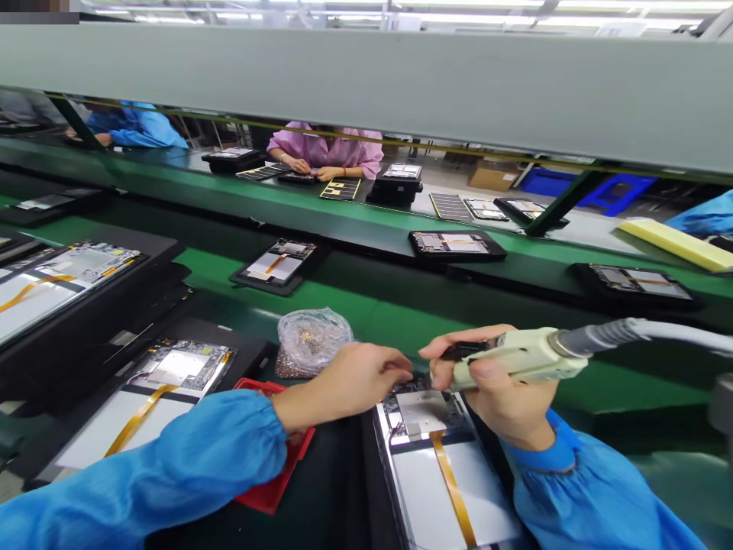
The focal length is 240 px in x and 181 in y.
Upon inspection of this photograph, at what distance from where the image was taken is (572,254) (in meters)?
0.771

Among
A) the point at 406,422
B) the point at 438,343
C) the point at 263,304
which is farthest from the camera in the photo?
the point at 263,304

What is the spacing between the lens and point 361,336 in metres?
0.458

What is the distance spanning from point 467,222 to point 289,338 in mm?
774

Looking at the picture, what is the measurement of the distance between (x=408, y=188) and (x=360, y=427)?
88.0cm

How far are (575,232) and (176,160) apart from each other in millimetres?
2021

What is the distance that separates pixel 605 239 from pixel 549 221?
1.067 ft

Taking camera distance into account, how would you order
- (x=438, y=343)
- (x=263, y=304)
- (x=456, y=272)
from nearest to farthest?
(x=438, y=343) < (x=263, y=304) < (x=456, y=272)

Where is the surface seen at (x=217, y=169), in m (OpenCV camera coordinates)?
(-0.679, -0.634, 1.048)

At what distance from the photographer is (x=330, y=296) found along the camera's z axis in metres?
0.538

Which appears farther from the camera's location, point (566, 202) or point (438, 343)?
point (566, 202)

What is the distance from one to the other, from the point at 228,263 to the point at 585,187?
39.98 inches

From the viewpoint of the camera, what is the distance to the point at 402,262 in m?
0.670

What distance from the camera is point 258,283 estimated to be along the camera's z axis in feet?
1.746

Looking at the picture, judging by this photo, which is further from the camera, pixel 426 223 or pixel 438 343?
pixel 426 223

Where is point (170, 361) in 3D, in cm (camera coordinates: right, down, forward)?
(-27.6, 16.2, 32.3)

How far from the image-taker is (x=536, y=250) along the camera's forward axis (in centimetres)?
76.4

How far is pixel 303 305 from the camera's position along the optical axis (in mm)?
508

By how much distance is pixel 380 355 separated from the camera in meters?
0.256

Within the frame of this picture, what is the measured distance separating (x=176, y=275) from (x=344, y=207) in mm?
638

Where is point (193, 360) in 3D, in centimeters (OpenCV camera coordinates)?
(-24.5, 16.0, 32.7)

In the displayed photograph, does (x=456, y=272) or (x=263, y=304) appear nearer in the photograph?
(x=263, y=304)

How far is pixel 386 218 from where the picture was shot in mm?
843
